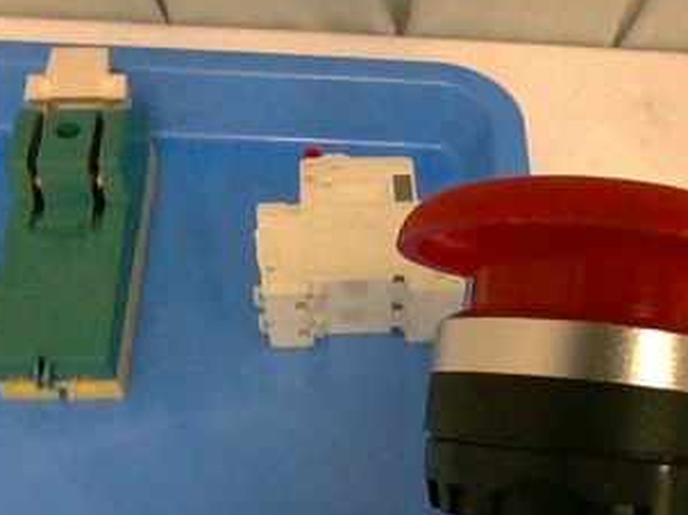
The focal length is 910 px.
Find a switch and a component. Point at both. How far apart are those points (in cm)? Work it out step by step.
Switch: pixel (66, 250), depth ~ 31.9 cm
Component: pixel (332, 259), depth ~ 32.1 cm
Offset across the image ~ 9.4 cm
Depth offset = 32.1 - 31.9 = 0.2 cm
Total distance = sqrt(offset across the image**2 + depth offset**2) = sqrt(9.4**2 + 0.2**2) = 9.4 cm
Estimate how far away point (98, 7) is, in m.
0.420
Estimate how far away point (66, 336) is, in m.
0.303
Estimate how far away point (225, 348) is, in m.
0.340
